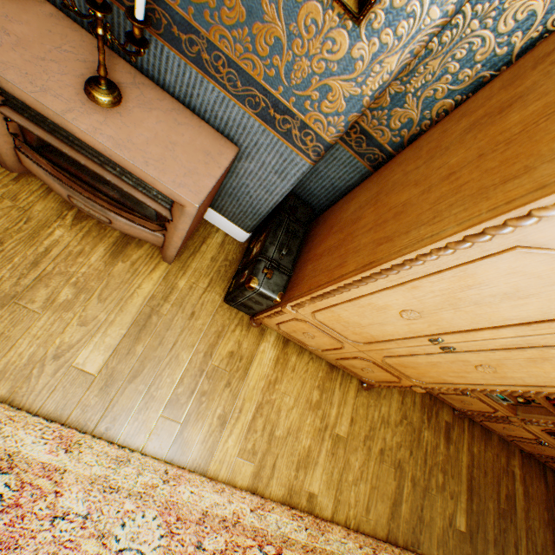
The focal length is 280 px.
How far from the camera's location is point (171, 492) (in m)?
1.70

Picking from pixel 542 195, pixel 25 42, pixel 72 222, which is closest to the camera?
pixel 542 195

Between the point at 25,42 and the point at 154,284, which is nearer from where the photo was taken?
the point at 25,42

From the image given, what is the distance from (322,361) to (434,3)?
7.67 ft

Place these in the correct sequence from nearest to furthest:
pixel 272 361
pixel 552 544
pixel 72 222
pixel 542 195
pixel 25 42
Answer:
pixel 542 195, pixel 25 42, pixel 72 222, pixel 272 361, pixel 552 544

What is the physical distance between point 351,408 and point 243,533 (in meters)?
1.26

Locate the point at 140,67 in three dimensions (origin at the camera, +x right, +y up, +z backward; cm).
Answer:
(-73, 112, -147)

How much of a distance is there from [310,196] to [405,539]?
3.07 m

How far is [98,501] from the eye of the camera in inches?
60.4

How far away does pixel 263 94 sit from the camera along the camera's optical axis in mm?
1356

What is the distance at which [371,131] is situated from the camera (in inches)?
64.8

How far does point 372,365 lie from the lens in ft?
7.17

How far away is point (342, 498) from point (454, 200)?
243cm

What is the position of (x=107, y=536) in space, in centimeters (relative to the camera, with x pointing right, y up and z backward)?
(-93, -141, -152)

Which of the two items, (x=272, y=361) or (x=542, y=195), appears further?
(x=272, y=361)

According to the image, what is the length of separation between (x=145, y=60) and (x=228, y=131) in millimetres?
515

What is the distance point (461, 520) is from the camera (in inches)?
110

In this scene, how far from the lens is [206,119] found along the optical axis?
5.21 ft

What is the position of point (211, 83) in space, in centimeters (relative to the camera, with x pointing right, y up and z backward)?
(-34, 98, -141)

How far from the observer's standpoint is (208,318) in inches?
85.1

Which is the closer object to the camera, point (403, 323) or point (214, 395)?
point (403, 323)

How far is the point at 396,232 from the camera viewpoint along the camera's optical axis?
3.93 feet

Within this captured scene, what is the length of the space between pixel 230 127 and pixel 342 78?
0.67 metres
